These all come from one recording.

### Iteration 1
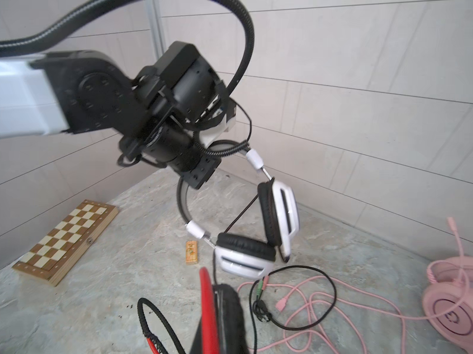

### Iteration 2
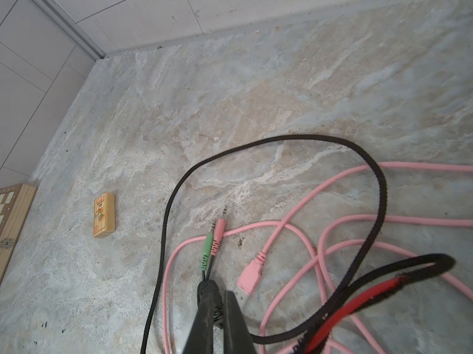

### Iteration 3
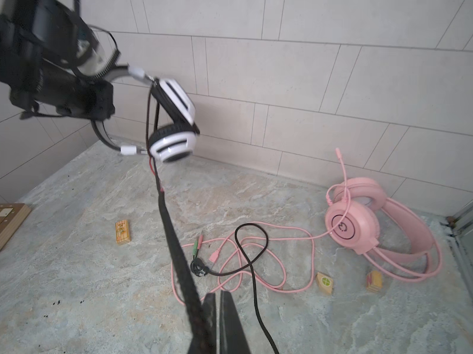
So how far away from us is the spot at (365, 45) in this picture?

0.426 metres

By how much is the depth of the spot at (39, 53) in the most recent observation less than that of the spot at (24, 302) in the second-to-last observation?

0.040 metres

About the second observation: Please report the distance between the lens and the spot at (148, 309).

0.204 metres

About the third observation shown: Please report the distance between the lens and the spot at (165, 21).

0.504 metres

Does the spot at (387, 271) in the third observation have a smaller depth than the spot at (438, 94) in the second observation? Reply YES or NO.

NO

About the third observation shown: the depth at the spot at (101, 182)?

0.591 metres

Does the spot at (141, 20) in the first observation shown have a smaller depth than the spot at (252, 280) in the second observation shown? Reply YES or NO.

NO

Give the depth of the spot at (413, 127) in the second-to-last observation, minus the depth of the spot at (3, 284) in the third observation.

-0.187 metres

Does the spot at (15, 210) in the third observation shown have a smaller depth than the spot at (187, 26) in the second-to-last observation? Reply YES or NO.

NO

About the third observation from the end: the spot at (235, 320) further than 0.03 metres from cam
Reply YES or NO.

YES

